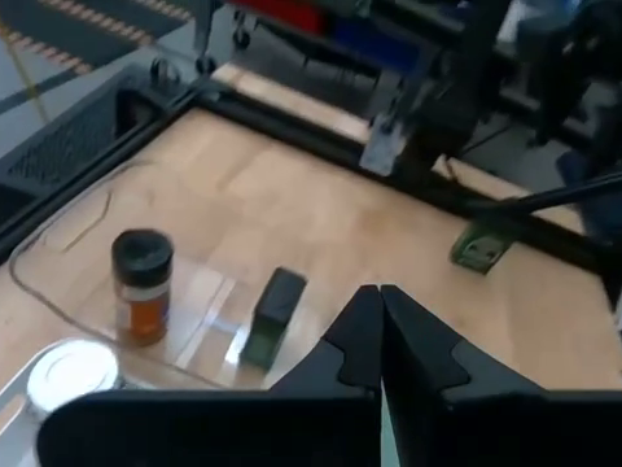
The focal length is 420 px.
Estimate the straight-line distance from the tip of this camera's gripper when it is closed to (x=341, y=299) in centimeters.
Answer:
38.5

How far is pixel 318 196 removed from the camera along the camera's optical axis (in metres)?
0.61

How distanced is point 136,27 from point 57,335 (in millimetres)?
2807

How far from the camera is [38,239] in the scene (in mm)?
436

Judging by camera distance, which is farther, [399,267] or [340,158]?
[340,158]

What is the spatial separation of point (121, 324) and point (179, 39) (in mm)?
2781

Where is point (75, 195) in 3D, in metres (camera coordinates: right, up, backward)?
(-0.261, 0.042, -0.481)

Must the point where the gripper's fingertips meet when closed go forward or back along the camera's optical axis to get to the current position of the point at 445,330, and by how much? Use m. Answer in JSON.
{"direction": "back", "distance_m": 0.032}

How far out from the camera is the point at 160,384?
0.37 meters

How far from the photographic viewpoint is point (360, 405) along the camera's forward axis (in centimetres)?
3.7

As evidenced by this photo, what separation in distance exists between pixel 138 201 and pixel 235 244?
0.13 m

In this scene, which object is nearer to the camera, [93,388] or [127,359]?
[93,388]

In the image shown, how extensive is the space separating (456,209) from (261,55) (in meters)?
2.52

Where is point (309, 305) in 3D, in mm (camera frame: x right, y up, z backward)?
(-1, -81, -470)

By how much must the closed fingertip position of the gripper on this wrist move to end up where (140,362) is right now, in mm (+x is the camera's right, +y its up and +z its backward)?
(-166, -94, -269)

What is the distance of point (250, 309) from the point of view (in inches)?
17.59

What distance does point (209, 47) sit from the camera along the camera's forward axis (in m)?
2.67

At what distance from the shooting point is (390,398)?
0.09 m

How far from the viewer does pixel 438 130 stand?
23.62 inches

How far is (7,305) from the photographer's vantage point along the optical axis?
38.1 centimetres

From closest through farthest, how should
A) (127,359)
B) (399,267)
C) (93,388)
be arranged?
(93,388) < (127,359) < (399,267)

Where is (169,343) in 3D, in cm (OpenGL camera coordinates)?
(-13.1, -10.2, -39.6)

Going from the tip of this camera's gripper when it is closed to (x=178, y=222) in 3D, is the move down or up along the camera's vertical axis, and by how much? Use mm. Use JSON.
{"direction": "up", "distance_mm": 33}

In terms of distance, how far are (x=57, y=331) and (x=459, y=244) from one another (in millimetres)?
478

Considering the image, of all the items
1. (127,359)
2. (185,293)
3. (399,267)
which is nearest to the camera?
(127,359)

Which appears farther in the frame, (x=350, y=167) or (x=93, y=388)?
(x=350, y=167)

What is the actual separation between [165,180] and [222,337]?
236 millimetres
